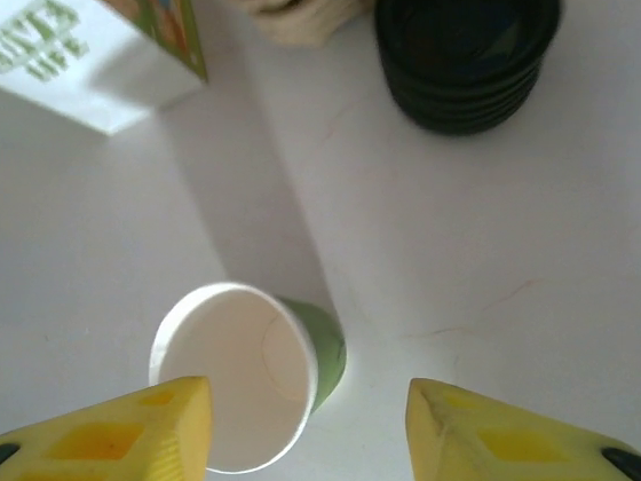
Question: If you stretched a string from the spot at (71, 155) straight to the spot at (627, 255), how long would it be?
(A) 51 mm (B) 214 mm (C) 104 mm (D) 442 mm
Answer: D

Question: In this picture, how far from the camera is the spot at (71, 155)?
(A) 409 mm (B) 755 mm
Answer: A

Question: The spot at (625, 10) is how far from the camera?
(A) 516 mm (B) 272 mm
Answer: B

